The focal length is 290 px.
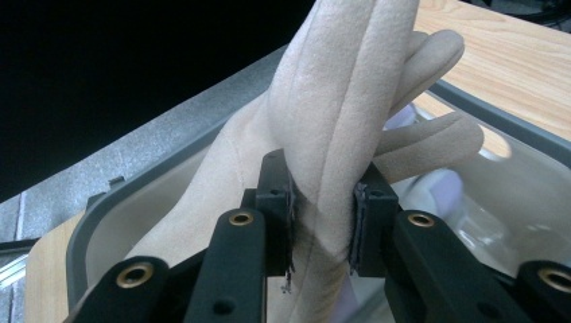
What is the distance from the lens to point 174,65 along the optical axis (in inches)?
38.65

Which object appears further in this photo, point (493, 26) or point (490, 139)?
point (493, 26)

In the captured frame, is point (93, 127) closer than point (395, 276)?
No

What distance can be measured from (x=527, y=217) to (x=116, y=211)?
0.278m

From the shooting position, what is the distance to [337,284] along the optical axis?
91 mm

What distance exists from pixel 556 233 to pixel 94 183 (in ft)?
4.354

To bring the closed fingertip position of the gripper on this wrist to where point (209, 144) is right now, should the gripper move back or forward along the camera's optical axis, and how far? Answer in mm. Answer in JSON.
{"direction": "forward", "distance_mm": 111}

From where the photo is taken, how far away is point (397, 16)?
0.072m

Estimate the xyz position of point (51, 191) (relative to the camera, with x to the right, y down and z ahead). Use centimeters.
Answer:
(-94.3, 12.0, 117.6)

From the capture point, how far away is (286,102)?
89 mm

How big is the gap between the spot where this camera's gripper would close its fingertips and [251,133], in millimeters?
48

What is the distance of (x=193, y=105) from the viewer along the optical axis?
125.2cm

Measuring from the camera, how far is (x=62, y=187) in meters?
1.171

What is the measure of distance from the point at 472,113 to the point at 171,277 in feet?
0.612

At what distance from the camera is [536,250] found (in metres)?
0.175

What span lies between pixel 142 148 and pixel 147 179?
1080mm

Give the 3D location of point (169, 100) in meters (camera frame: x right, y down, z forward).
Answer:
(-0.418, -0.225, 1.058)

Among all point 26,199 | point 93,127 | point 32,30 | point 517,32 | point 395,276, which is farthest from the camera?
point 26,199

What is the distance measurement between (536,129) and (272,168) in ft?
0.493

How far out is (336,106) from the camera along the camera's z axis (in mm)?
80

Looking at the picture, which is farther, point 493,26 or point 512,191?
point 493,26

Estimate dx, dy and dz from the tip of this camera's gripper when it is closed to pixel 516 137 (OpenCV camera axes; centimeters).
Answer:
(12.1, -2.2, 5.0)

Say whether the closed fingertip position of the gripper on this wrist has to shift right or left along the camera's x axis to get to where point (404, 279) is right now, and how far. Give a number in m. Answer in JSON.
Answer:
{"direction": "right", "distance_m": 0.019}

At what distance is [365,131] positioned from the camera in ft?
0.263

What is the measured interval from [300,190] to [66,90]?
3.443 feet

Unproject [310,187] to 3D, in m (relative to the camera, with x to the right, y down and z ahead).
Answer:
(0.008, 0.007, 0.086)

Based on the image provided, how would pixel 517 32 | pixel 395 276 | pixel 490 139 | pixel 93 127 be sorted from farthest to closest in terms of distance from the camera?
pixel 93 127
pixel 517 32
pixel 490 139
pixel 395 276
